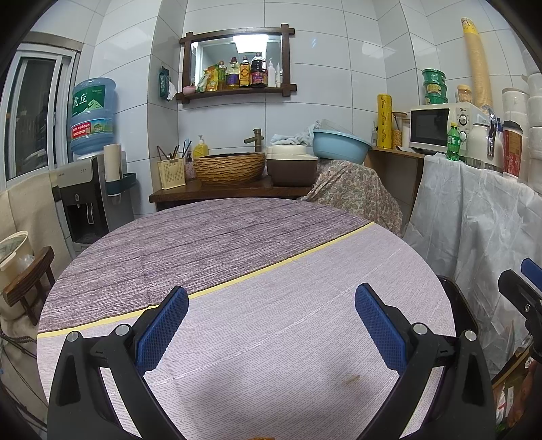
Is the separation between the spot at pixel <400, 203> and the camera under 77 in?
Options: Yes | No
Yes
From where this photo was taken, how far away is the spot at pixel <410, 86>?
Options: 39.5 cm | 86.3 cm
86.3 cm
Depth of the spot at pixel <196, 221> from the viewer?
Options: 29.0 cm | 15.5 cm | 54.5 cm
54.5 cm
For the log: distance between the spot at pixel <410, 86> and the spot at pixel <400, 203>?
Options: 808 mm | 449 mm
808 mm
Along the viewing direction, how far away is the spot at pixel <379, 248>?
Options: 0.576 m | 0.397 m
0.397 m
